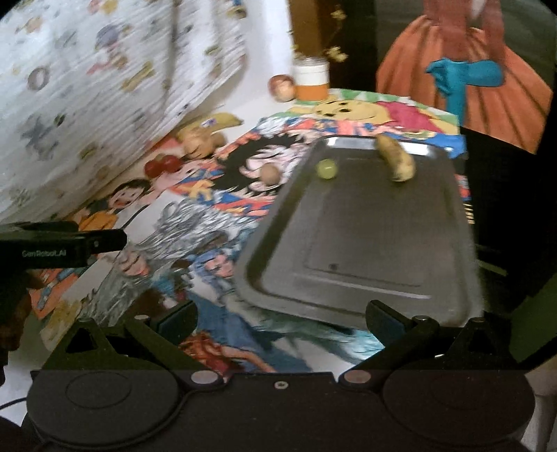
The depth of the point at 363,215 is 26.2 centimetres.
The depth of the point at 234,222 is 27.6 centimetres.
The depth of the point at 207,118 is 46.1 centimetres.
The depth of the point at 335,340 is 17.9 centimetres.
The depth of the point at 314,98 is 53.9 centimetres.
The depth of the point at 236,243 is 25.1 centimetres.
